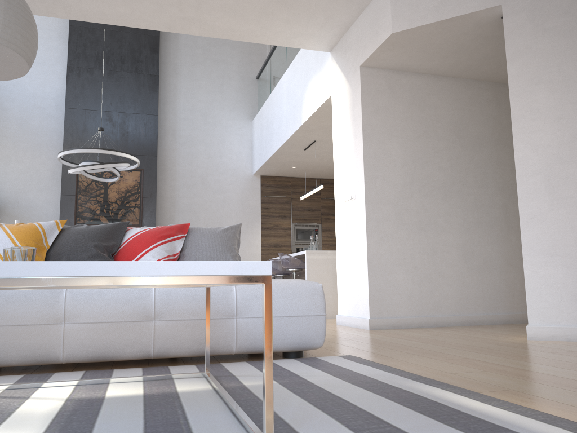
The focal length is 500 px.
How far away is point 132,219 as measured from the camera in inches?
328

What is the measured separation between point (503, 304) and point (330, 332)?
1.89 metres

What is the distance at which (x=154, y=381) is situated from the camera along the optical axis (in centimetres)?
204

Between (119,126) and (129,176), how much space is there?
0.90 metres

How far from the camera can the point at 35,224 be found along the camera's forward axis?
10.1 ft

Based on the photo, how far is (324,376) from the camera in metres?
2.10

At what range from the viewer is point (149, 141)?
28.3 ft

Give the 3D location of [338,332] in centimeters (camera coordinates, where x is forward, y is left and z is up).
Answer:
(424, -43, -99)

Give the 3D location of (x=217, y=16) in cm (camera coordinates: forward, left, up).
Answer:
(485, 69, 194)

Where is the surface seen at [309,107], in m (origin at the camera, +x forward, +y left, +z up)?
(6.27, -0.27, 1.36)

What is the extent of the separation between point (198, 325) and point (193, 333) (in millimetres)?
48

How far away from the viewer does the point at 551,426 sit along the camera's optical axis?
1.30 meters

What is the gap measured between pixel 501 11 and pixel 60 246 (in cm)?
365

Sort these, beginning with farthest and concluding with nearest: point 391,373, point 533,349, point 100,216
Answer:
point 100,216
point 533,349
point 391,373

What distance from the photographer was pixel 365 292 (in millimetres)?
4584

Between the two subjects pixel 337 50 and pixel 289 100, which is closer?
pixel 337 50

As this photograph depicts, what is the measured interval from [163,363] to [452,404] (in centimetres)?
159

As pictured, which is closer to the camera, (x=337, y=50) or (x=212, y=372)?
(x=212, y=372)

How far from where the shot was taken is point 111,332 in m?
2.41

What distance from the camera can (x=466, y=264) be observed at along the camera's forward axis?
4.87 metres

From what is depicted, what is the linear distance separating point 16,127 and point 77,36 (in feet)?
6.08

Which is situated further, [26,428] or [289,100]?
[289,100]

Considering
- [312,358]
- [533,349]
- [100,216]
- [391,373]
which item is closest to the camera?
[391,373]
